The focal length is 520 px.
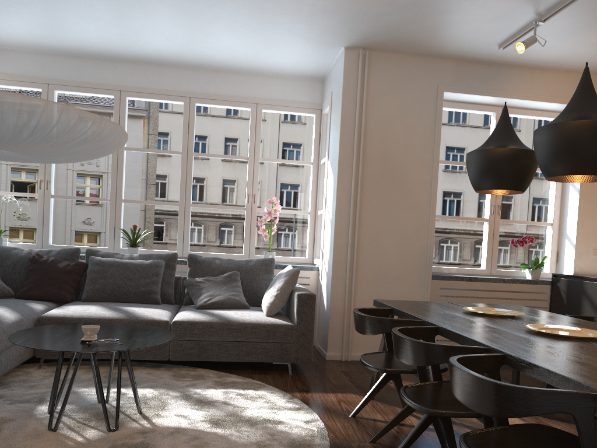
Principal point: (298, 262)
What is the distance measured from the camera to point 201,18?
4136 mm

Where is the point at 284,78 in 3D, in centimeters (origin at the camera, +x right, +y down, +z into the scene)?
(-15, -194, 544)

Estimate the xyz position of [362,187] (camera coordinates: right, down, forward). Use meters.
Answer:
(0.58, -0.68, 4.65)

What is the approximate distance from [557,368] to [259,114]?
4371 millimetres

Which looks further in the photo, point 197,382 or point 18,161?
point 197,382

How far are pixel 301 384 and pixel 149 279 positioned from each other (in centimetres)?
169

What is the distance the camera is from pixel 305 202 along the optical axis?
58.1m

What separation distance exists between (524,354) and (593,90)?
4.38 ft

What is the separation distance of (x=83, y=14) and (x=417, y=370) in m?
3.79

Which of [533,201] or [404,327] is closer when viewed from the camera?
[404,327]

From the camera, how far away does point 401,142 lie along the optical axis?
4.68m

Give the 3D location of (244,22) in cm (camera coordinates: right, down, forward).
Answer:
(-43, -194, 416)

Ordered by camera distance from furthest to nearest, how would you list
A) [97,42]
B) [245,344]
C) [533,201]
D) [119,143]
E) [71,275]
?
[533,201] → [97,42] → [71,275] → [245,344] → [119,143]

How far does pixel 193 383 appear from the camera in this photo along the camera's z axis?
3628 mm

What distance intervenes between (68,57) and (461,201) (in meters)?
49.0

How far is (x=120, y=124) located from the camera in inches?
206

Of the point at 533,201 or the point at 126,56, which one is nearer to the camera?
the point at 126,56

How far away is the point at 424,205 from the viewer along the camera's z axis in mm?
4735

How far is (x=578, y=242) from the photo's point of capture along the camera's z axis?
4962 mm

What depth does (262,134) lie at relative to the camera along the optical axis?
5861 cm

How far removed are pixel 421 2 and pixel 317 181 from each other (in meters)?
2.24

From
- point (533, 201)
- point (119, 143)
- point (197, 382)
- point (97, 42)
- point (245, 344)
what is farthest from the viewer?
point (533, 201)

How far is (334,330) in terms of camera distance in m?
4.67
